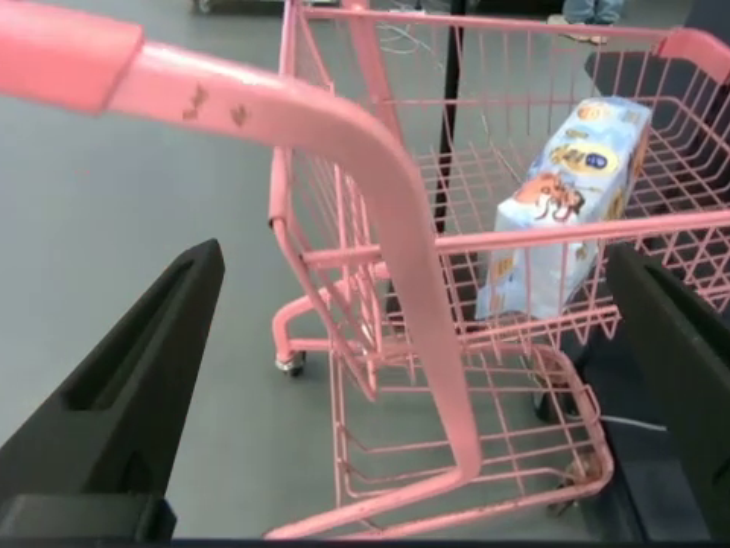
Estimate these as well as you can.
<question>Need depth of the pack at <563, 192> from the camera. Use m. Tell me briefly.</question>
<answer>It's about 0.401 m away.</answer>
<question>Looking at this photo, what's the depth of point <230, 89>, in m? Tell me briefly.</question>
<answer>I'd estimate 0.195 m.</answer>
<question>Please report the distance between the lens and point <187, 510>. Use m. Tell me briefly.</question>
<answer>Approximately 0.895 m.</answer>
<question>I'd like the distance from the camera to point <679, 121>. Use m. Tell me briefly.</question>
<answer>Roughly 0.624 m.</answer>
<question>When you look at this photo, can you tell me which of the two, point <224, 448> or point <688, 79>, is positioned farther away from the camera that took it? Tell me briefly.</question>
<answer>Farther: point <224, 448></answer>
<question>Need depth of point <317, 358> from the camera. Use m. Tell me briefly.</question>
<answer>About 1.096 m from the camera.</answer>
